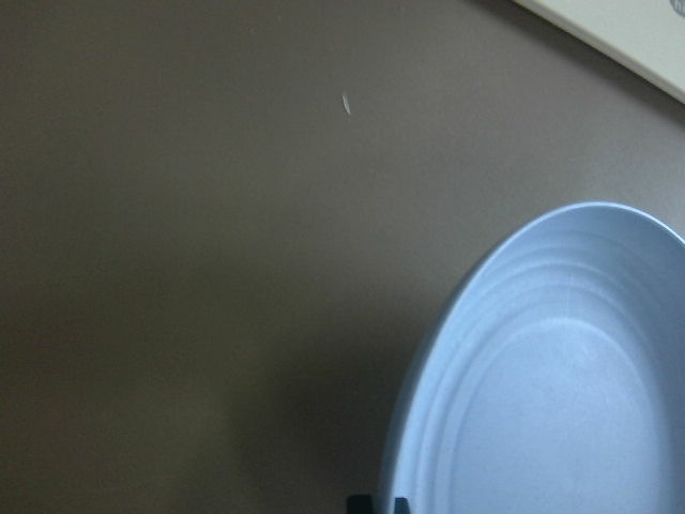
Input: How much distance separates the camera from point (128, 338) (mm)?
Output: I'd estimate 207 mm.
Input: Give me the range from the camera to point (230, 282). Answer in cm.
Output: I'd estimate 22.5 cm.
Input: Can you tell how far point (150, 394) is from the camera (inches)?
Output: 8.2 in or so.
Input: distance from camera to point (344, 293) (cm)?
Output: It's 24.4 cm away.
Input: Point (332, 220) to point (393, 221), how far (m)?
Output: 0.034 m or so.
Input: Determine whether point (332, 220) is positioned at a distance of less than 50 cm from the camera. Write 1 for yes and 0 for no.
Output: 1
